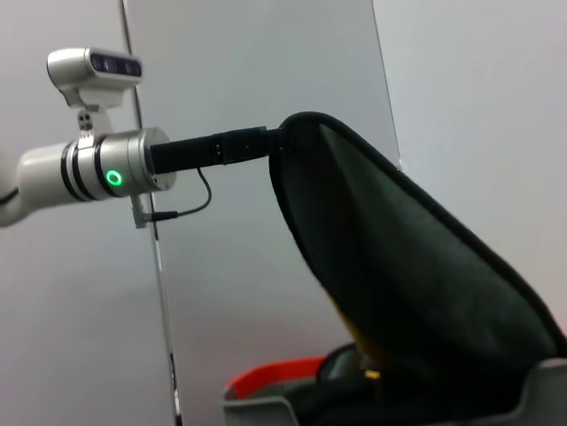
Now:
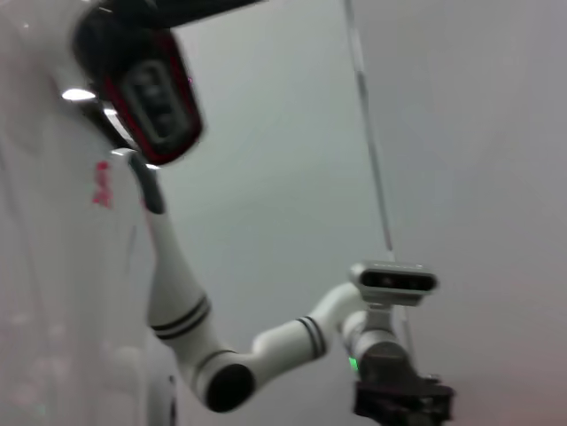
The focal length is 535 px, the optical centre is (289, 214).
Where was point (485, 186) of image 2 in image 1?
[250, 100]
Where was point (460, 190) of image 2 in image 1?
[223, 101]
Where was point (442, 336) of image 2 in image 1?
[191, 260]
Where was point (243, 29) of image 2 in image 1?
out of view
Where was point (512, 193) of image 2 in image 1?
[277, 111]
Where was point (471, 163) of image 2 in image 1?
[238, 73]
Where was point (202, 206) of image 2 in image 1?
out of view
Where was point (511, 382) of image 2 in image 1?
[259, 306]
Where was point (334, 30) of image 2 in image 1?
out of view
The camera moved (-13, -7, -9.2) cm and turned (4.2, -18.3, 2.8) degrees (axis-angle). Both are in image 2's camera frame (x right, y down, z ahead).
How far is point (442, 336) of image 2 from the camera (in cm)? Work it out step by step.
Match in image 1: (191, 260)
Lens distortion: small
Without the rotation = (191, 260) rotated by (-4.2, 18.3, -2.8) degrees = (367, 300)
Disparity in x = 367 − 442 = -75 px
Pixels from centre = 367 − 289 = 78 px
Depth = (focal length × move right − pixels from centre × move ahead) / disparity = (535 × (-13) − 78 × (-9.2)) / (-75) = (-6955 − (-717.6)) / (-75) = -6237.4 / (-75) = 83.2 cm
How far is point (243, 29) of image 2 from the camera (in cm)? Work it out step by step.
Match in image 1: out of view, so can't triangulate
Depth ≈ 101.9 cm
